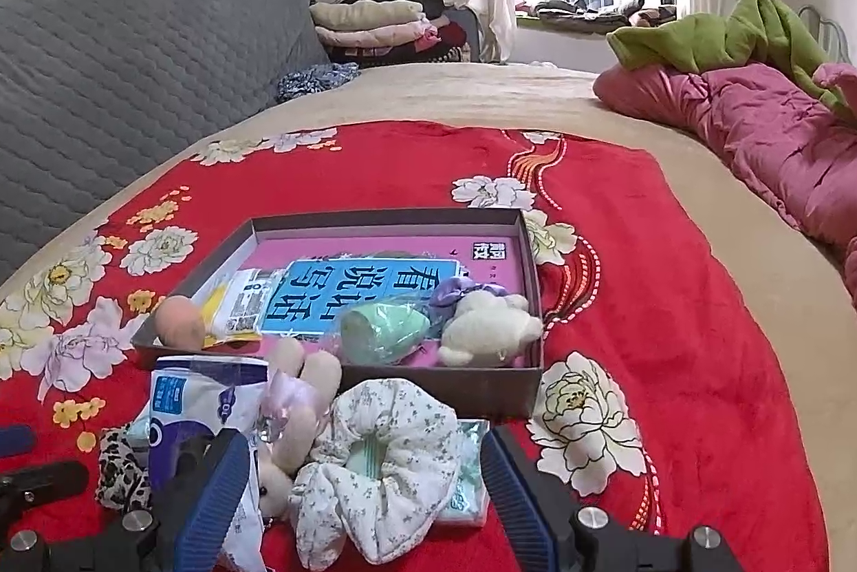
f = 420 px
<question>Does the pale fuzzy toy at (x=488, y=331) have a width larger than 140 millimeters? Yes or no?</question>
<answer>No</answer>
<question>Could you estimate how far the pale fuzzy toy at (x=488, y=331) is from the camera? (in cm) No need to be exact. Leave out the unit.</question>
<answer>24</answer>
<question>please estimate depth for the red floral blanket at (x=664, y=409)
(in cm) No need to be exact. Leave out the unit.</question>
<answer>23</answer>
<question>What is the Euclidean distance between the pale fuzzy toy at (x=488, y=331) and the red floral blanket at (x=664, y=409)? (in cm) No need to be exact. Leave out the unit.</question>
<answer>14</answer>
